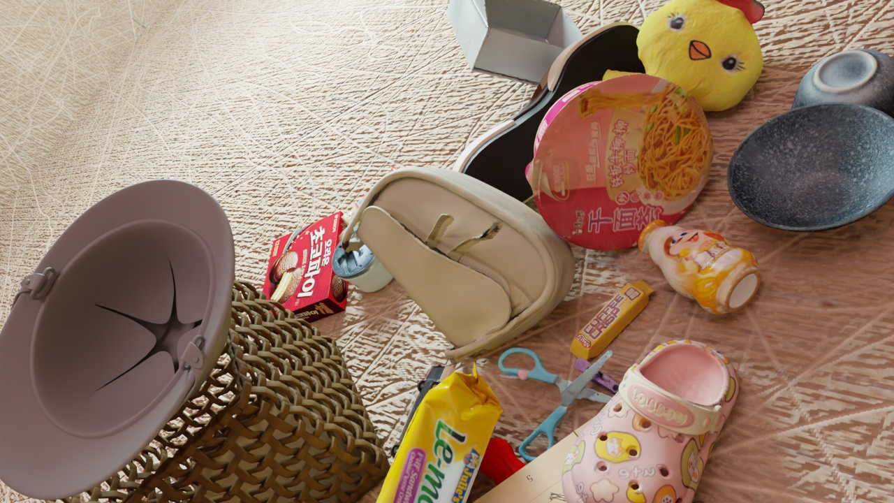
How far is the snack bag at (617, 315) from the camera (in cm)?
62.2
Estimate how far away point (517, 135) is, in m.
0.731
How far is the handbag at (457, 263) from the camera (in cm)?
66.4
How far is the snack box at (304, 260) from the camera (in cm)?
92.4
